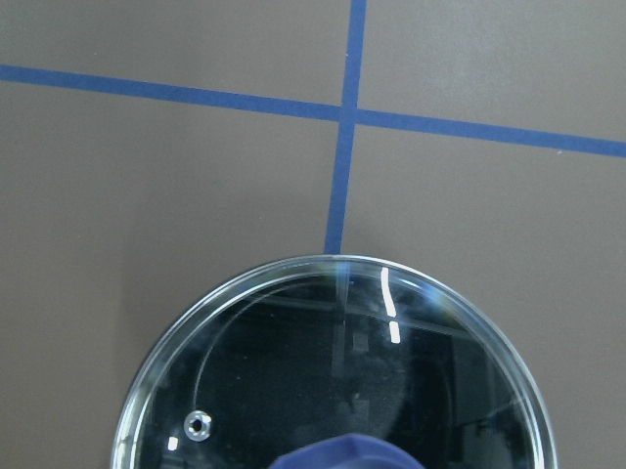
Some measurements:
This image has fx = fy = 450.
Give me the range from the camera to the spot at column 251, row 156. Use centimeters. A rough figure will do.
28 cm.
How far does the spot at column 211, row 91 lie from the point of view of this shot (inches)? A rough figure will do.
11 in.
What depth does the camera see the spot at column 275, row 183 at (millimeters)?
281 mm.
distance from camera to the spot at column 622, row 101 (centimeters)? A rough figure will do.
29 cm.
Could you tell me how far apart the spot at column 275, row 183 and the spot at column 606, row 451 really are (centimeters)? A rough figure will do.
26 cm.
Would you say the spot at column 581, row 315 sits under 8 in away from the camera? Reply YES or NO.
NO.
